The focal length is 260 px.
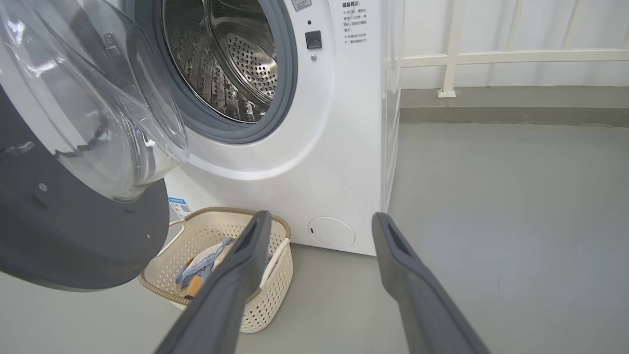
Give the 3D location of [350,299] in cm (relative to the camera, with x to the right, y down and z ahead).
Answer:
(7.2, 24.5, 51.6)

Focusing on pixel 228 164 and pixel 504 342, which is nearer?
pixel 504 342

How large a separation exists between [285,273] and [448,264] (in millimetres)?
340

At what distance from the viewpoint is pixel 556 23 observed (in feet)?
2.800

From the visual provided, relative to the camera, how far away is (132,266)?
0.228m

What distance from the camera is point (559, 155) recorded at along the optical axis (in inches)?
30.35

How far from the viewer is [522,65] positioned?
3.329 feet

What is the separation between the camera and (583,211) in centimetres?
59.0

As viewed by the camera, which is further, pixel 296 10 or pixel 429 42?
pixel 429 42

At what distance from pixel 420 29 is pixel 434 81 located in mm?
222

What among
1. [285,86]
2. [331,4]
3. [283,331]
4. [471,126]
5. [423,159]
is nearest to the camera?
[331,4]

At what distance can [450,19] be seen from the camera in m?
0.942

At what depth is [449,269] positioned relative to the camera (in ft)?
1.750

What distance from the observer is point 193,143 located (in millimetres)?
552

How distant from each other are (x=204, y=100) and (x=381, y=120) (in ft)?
1.314

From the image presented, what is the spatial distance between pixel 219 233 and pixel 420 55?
3.294ft

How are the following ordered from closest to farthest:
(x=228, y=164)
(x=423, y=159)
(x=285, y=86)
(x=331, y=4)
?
1. (x=331, y=4)
2. (x=285, y=86)
3. (x=228, y=164)
4. (x=423, y=159)

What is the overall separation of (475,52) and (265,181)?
3.262 ft

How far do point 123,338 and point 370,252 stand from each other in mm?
546

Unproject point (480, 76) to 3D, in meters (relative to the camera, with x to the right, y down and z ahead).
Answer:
(0.699, -0.427, 1.077)

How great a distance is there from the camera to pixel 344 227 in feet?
1.750

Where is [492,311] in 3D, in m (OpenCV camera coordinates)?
(0.318, 0.240, 0.453)
